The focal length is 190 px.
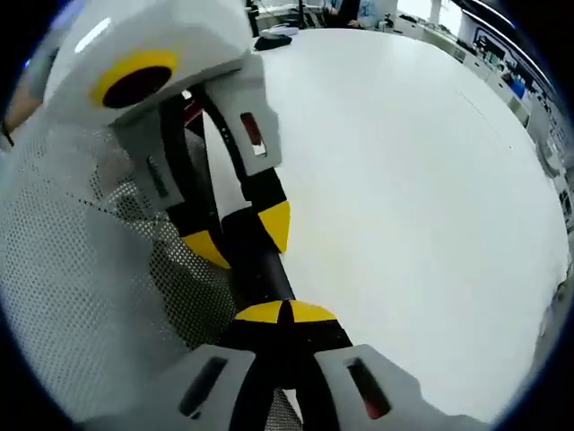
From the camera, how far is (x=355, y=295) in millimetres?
134

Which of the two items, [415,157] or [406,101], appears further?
[406,101]

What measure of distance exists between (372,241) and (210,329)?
15.7cm

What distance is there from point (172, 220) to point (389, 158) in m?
0.210

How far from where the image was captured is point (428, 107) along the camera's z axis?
21.0 centimetres

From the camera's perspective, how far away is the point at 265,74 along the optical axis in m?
0.279

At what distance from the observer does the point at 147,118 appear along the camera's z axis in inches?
2.66

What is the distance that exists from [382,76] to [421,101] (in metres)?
0.090

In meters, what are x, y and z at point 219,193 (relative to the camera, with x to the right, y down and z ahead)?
(-0.068, -0.022, 0.184)

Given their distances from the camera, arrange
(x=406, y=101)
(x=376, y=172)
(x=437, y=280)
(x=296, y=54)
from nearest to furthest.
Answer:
1. (x=437, y=280)
2. (x=376, y=172)
3. (x=406, y=101)
4. (x=296, y=54)

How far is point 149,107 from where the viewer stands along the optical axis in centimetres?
6.3

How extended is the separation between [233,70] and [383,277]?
17.4cm

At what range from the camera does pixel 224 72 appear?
66mm

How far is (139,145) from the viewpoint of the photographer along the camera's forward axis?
0.074 m

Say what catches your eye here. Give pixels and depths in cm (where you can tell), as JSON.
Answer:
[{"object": "remote control", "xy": [260, 269], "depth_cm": 13.4}, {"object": "white table", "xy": [404, 197], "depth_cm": 15.9}, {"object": "white mesh sleeve", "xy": [81, 296]}]

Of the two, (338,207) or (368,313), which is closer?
(368,313)

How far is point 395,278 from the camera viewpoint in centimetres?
13.3

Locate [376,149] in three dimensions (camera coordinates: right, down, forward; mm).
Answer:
(101, -73, 184)
